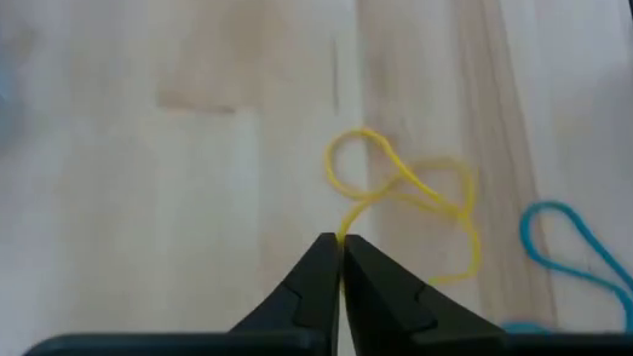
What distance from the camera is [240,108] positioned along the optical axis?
0.17 m

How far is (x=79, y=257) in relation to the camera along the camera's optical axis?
14.9 centimetres

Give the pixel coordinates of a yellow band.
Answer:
[407, 191]

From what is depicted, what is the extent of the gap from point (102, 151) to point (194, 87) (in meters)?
0.05

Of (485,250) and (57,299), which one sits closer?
(57,299)

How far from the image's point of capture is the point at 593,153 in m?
0.18

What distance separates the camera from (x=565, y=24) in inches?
7.60

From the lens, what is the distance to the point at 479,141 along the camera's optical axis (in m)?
0.18

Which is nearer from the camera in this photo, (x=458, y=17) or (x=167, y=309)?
(x=167, y=309)

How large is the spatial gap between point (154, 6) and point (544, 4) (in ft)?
0.61

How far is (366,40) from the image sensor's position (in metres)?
0.18

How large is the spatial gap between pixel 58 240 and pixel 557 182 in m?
0.21

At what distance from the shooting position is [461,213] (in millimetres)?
170

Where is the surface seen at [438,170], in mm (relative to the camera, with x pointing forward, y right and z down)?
(172, 53, -3)

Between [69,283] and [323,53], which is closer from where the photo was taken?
[69,283]

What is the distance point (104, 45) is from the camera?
16.6cm

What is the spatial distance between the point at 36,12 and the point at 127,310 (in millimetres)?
133

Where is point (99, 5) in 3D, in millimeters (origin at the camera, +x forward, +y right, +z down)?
(169, -95, -76)
